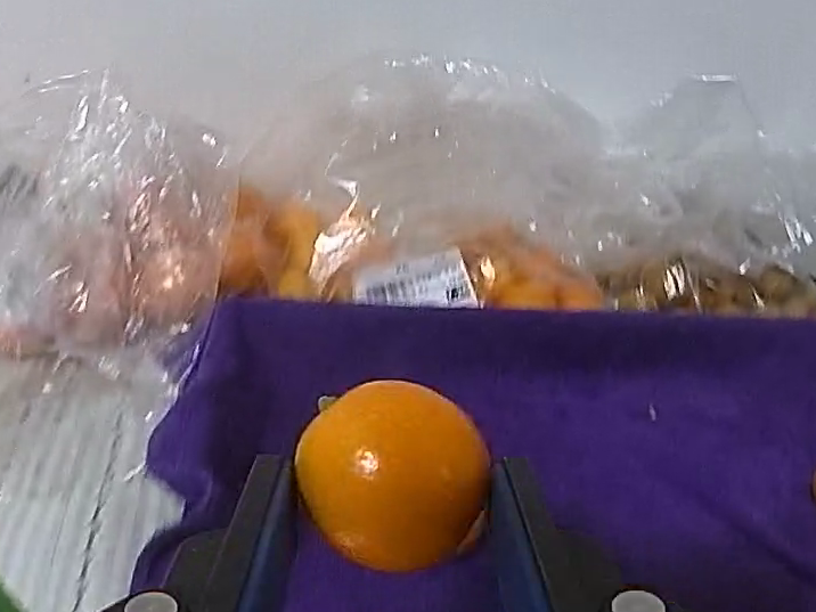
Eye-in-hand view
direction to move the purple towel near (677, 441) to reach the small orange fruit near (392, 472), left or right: left
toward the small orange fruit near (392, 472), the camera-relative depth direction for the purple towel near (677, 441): closer
